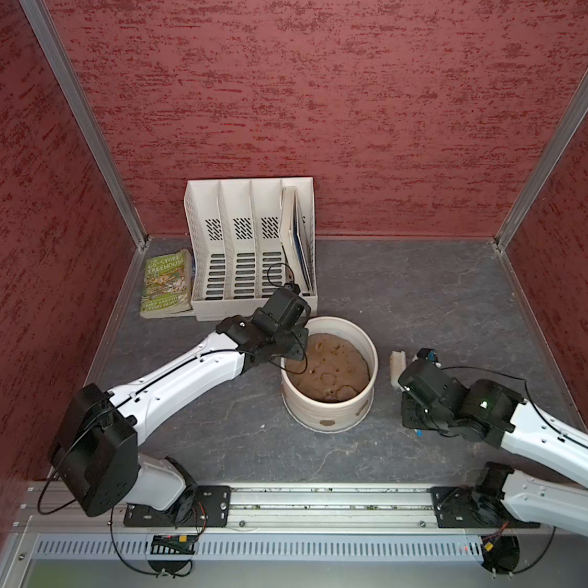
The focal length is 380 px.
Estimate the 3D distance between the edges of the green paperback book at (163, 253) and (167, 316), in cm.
21.4
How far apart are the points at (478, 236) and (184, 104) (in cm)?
98.8
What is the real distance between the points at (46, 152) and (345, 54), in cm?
68.7
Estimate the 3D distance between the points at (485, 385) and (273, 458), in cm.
48.3
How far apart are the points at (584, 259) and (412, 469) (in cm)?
64.5
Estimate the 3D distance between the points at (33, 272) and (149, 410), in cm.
52.9
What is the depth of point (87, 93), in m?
0.907
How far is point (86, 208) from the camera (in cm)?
97.7
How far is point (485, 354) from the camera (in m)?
0.981
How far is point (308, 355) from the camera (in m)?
0.847
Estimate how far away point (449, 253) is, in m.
1.205
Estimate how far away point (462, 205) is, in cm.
117.6
